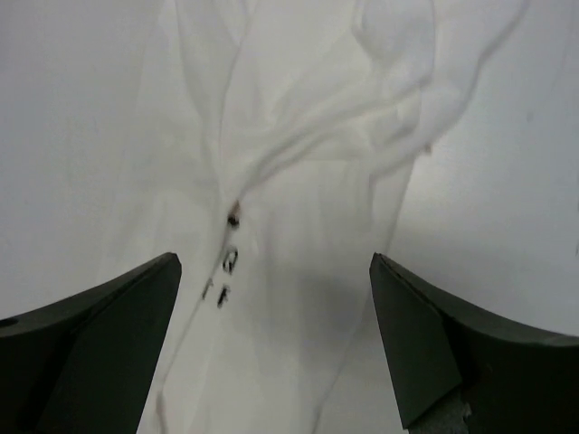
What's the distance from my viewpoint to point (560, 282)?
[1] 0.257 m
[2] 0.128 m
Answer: 1
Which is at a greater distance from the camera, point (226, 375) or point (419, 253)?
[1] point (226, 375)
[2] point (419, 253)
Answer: 1
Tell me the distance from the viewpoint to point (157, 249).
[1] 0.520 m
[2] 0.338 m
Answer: 2
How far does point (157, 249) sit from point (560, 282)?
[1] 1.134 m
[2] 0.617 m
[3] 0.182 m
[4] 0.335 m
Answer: 4
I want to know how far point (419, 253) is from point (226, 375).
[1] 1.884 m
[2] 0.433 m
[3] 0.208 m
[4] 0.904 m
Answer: 3
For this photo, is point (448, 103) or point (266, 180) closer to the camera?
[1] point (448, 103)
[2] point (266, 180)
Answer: 1
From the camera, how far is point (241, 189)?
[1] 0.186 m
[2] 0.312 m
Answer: 2
